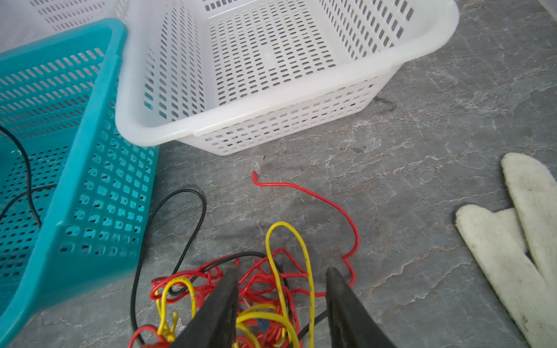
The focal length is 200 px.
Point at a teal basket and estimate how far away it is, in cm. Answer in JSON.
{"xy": [59, 74], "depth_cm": 23.2}
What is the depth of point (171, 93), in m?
0.208
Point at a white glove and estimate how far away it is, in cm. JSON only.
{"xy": [480, 232], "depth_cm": 16.6}
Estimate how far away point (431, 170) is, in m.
0.199
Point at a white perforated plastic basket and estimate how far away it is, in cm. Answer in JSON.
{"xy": [238, 73], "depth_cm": 29.0}
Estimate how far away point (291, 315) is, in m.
0.169
